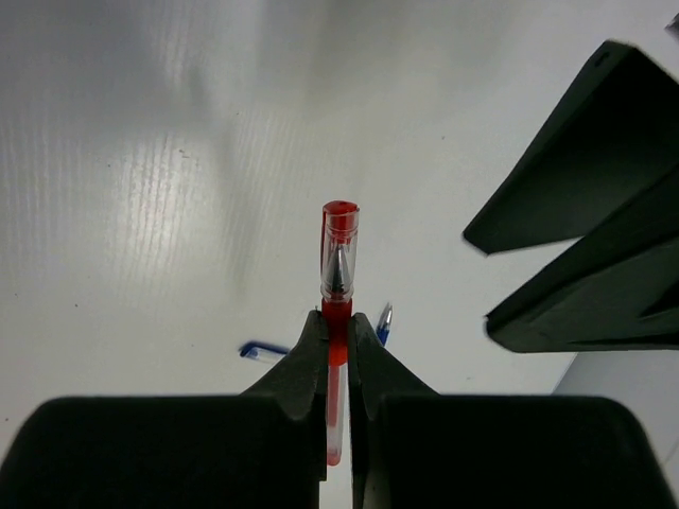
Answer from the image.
Camera distance of pixel (x=546, y=380) (mm)? Return JSON. Answer: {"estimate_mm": 615}
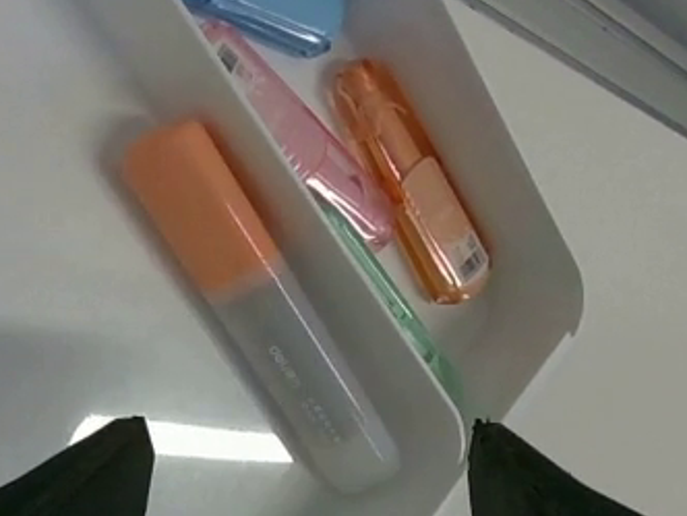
Camera distance of pixel (x=487, y=371) (mm)? Return JSON. Answer: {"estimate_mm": 264}
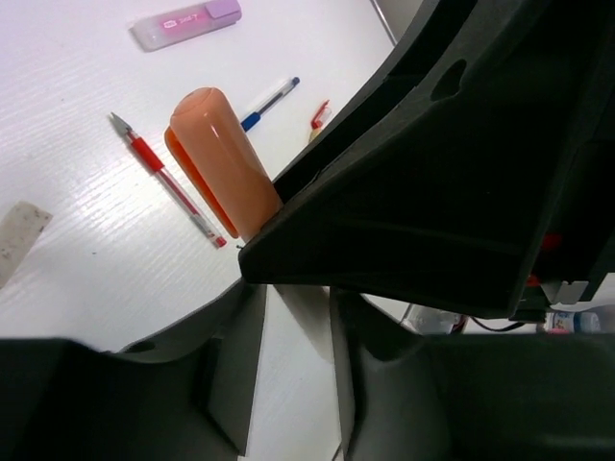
Camera distance of pixel (x=136, y=237) (mm)? Return JSON. Answer: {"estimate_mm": 294}
